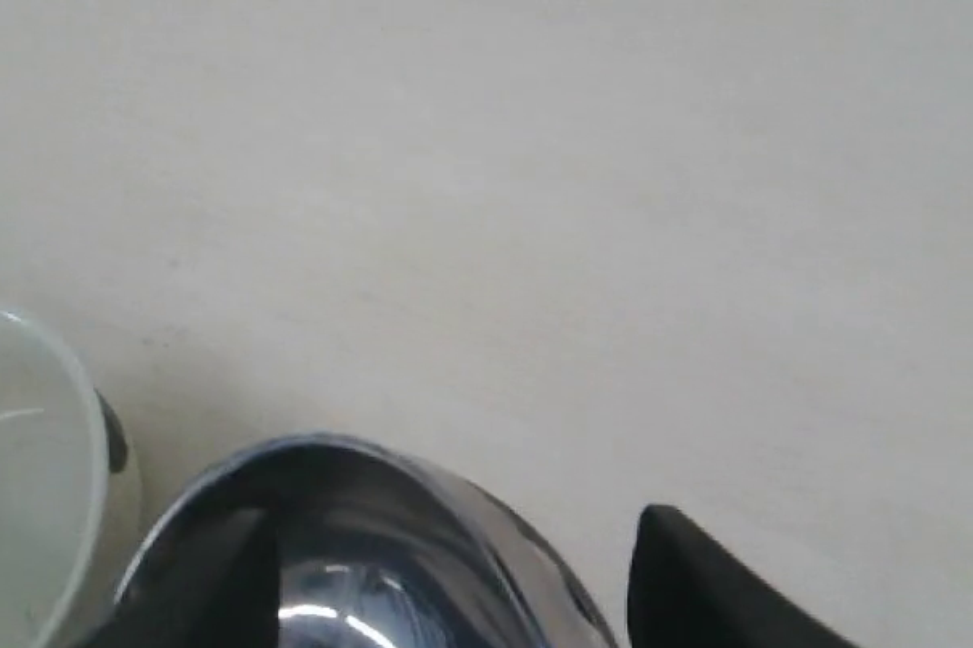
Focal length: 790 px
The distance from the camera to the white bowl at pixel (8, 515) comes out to 11.0 inches.
